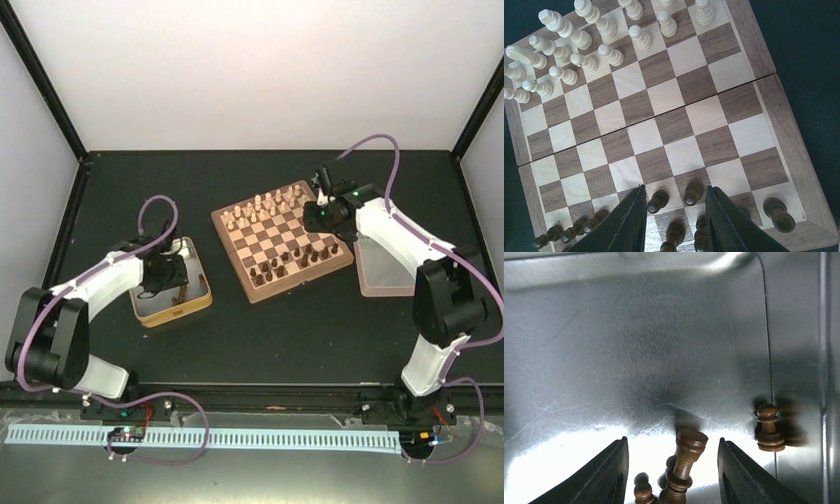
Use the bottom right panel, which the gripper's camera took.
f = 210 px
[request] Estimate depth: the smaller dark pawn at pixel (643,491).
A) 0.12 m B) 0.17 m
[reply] A
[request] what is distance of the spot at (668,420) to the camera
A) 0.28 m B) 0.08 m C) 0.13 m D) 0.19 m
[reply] C
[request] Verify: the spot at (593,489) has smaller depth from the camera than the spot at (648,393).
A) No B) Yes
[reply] B
